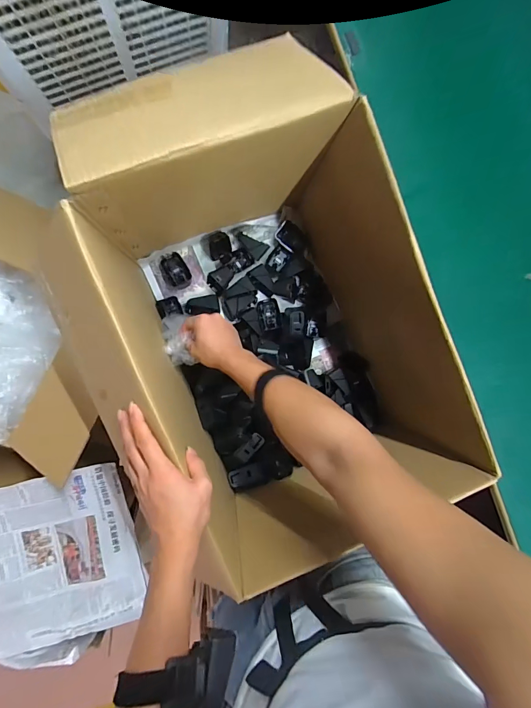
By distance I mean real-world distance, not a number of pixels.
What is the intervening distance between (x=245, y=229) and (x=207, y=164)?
35.3 cm

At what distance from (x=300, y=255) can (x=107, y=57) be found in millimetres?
487

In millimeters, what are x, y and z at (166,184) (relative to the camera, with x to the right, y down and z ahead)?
(-124, -212, 445)

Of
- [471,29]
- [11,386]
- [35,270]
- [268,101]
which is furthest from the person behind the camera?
[35,270]

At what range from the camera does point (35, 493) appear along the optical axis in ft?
2.646

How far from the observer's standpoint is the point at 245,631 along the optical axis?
0.545 m

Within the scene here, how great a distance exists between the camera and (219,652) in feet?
1.147

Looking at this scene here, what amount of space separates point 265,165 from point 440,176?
0.431 metres

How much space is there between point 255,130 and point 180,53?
0.426 meters

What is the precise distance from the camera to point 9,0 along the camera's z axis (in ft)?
1.562

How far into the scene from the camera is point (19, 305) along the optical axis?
2.781 ft

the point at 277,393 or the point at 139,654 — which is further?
the point at 277,393

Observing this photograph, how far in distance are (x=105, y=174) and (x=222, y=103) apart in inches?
6.73

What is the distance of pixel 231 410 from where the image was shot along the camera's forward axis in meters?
0.702

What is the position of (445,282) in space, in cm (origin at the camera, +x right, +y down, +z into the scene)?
(42.5, -17.0, 84.1)

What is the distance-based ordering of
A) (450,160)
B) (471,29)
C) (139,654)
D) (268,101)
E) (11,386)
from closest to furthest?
1. (139,654)
2. (268,101)
3. (471,29)
4. (450,160)
5. (11,386)

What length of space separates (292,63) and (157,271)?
44.3 centimetres

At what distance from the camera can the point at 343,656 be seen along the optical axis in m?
0.350

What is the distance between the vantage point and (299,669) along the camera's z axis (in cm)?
36.1

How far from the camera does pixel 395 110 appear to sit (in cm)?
73.9

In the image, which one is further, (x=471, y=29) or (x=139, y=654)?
(x=471, y=29)

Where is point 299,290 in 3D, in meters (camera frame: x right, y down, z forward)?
(0.074, -0.140, 0.783)

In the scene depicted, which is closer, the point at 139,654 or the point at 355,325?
the point at 139,654
